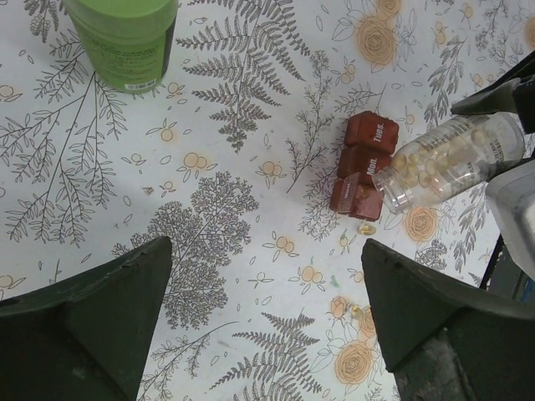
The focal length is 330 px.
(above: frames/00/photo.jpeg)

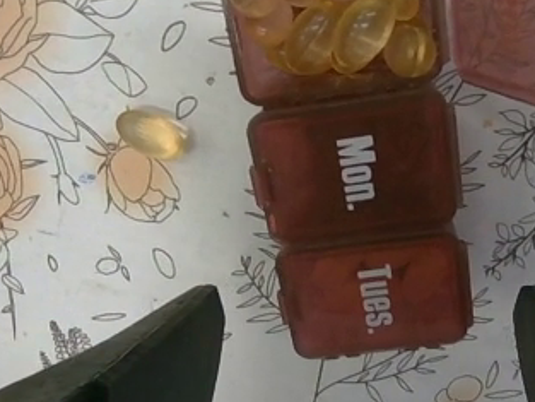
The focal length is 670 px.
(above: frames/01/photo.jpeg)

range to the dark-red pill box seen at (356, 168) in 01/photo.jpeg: 0.129 meters.
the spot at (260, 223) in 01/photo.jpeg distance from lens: 0.162 meters.
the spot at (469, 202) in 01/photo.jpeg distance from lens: 0.153 meters.
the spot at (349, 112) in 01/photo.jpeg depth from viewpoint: 0.125 meters.
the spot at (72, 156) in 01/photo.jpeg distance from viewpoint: 0.162 meters.
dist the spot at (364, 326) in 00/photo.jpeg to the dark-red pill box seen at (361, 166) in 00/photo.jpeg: 0.147 meters.
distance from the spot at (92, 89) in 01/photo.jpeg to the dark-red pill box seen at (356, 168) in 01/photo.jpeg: 0.064 meters.
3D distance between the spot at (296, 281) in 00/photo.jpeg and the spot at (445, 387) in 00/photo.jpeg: 0.194 meters.
